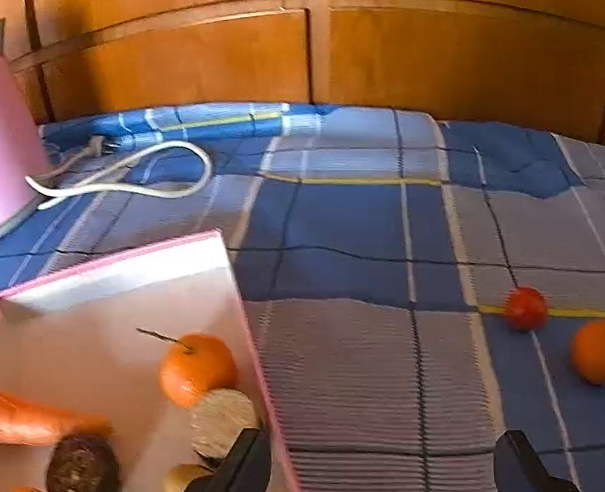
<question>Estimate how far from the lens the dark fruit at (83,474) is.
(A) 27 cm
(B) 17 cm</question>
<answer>(B)</answer>
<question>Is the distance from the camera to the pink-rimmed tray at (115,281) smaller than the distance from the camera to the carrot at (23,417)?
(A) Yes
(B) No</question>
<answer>(B)</answer>
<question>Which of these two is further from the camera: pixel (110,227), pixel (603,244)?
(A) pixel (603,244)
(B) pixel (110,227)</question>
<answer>(B)</answer>
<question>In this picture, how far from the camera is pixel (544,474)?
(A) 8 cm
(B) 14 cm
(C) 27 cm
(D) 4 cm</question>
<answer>(A)</answer>
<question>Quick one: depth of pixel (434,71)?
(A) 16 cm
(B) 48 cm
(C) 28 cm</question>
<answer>(B)</answer>
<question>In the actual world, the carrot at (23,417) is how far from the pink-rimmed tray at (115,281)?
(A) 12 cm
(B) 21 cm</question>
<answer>(A)</answer>
